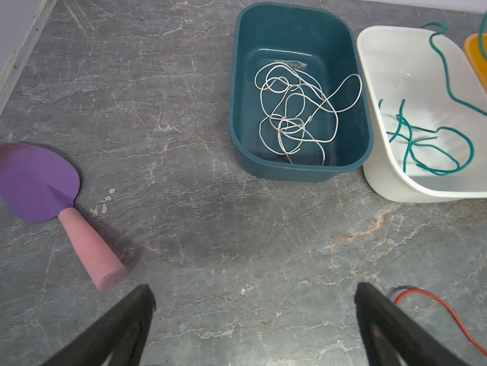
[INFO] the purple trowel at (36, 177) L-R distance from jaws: Left by 25 cm
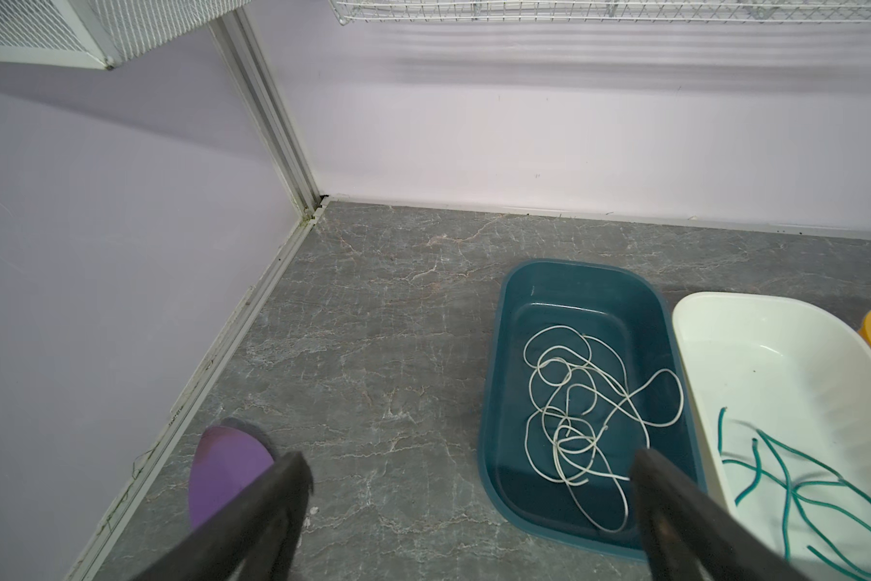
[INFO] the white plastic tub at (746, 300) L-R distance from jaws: Right by 29 cm
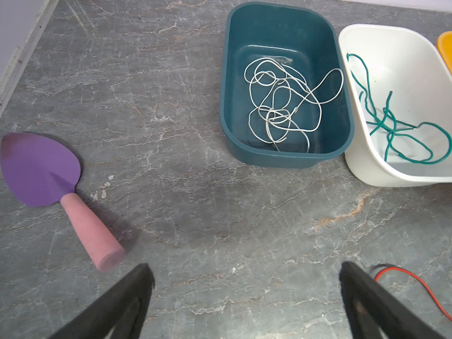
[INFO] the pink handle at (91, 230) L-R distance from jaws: Left by 15 cm
